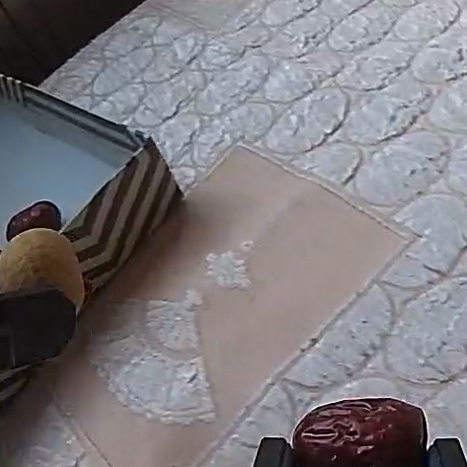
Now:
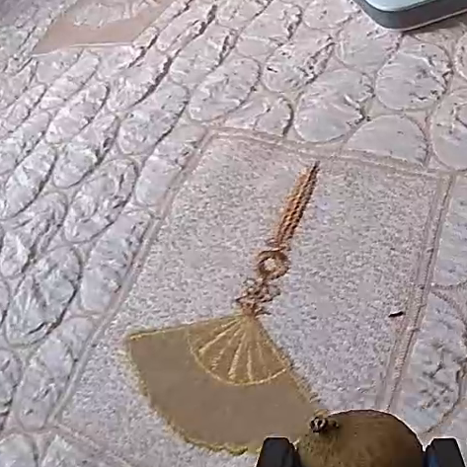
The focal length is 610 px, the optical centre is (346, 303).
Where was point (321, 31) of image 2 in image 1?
out of view
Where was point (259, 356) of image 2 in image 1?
out of view
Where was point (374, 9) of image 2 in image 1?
out of view
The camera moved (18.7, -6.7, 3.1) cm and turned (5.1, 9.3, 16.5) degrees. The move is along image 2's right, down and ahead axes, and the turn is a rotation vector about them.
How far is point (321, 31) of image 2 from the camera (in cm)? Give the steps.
Match in image 1: out of view, so can't triangulate
Depth: about 26.7 cm
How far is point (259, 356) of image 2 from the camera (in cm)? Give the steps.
Match in image 1: out of view, so can't triangulate
Depth: about 17.8 cm
